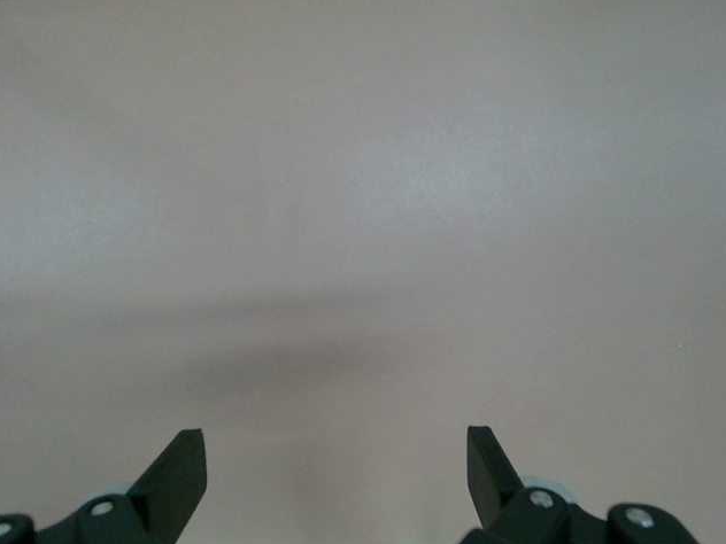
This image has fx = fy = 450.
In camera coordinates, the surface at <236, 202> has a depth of 63.3 cm.
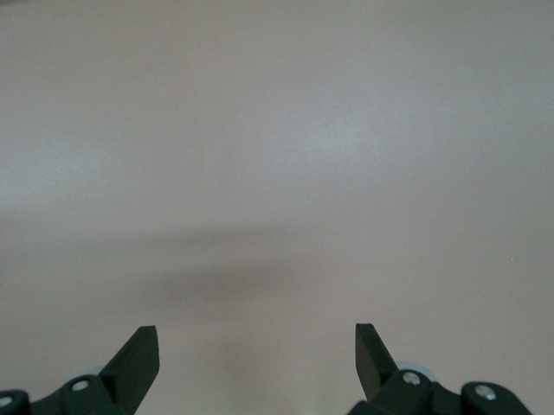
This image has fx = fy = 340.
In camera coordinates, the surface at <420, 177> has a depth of 62.8 cm.
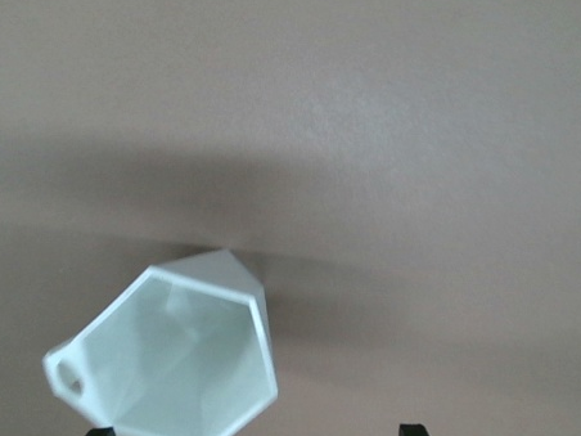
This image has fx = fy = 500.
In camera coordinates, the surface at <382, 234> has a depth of 29.6 cm.
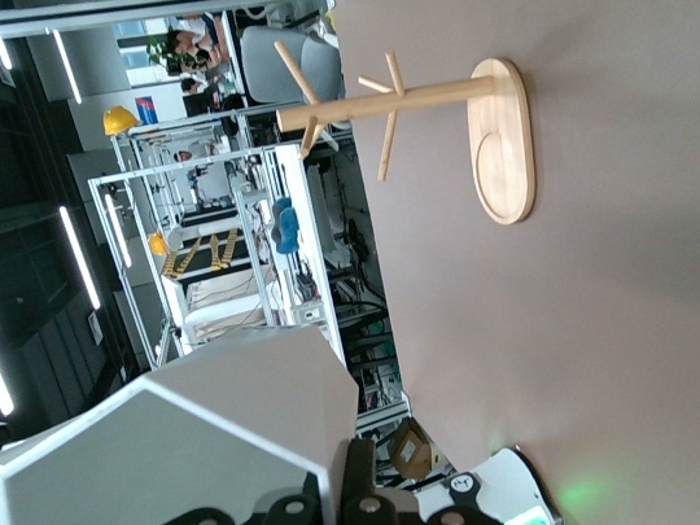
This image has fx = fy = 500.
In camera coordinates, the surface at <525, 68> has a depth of 60.1 cm.
